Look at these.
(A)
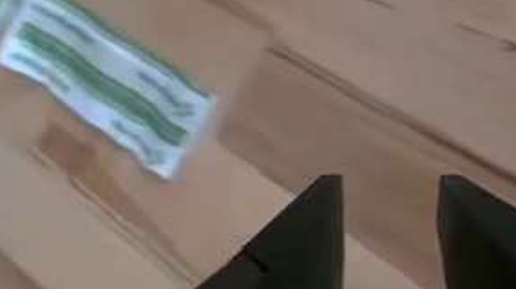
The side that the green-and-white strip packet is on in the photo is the left.
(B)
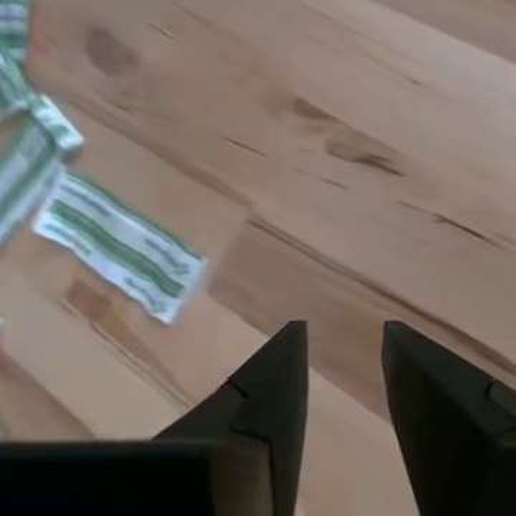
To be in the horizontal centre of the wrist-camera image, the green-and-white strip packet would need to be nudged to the right.
